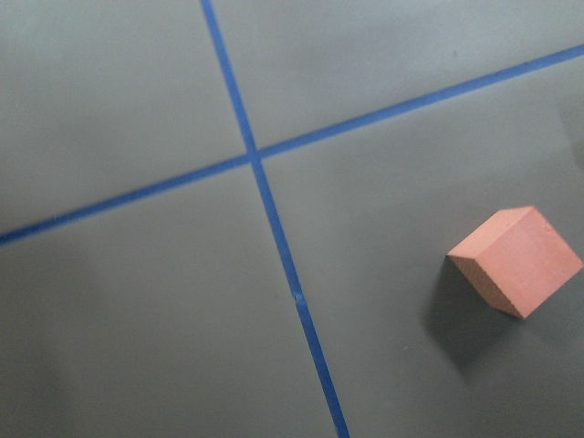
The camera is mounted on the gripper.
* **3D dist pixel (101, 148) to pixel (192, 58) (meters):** 0.12
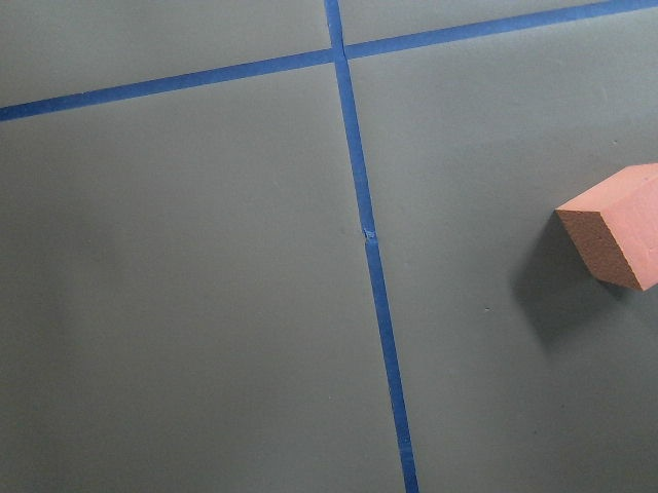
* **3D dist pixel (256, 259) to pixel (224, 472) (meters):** 0.17
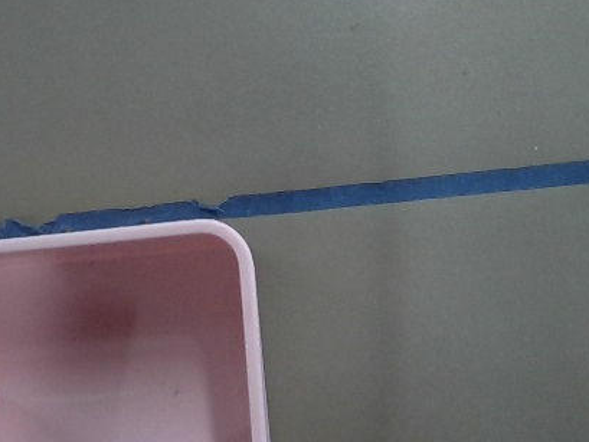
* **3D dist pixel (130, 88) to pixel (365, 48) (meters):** 0.11
